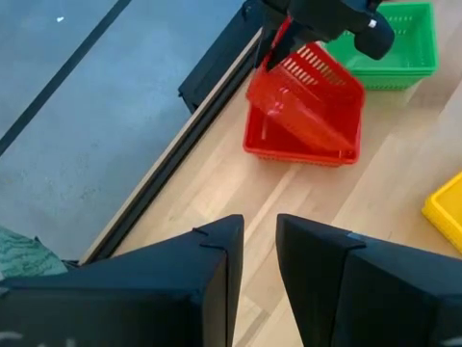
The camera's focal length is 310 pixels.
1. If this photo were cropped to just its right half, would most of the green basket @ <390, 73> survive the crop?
yes
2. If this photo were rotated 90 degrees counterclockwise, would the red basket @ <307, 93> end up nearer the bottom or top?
top
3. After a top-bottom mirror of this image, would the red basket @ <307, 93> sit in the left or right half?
right
